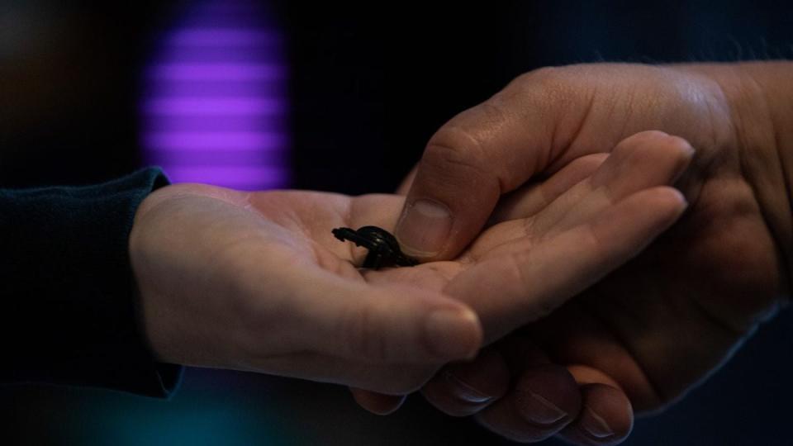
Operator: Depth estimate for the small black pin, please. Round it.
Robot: Relative to the camera, the small black pin sits at a depth of 34 centimeters.
